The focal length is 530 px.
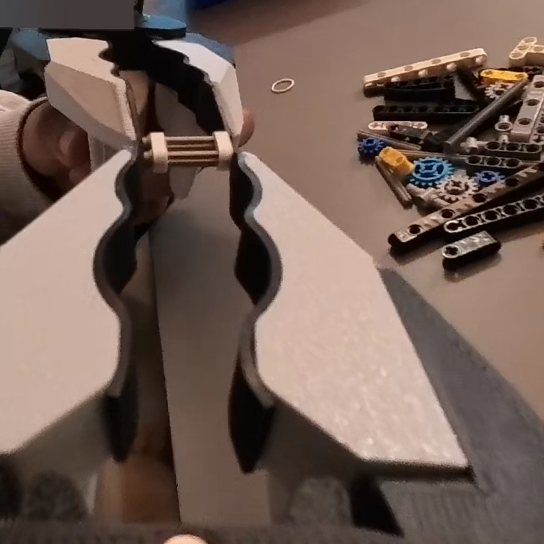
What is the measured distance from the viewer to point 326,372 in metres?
0.079

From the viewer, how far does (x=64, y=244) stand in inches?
3.64

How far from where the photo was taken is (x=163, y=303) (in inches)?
10.54

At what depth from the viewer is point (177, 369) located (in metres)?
0.241

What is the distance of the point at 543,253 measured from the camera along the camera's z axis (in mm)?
238

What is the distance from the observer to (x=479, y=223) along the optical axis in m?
0.245
